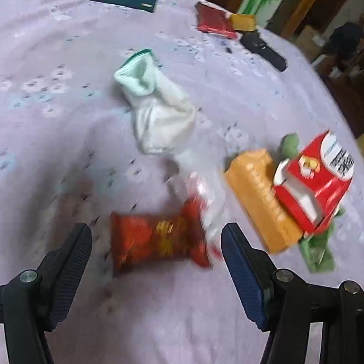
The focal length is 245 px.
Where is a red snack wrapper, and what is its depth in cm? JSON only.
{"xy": [159, 243], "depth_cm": 15.6}
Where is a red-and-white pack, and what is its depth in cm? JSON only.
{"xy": [316, 179], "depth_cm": 19.7}
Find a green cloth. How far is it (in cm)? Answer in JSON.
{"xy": [318, 251], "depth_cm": 21.1}
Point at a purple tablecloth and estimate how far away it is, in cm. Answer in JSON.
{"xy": [0, 106], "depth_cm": 21.2}
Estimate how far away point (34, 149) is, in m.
0.201
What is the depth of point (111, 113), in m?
0.249
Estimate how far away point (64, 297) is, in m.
0.075
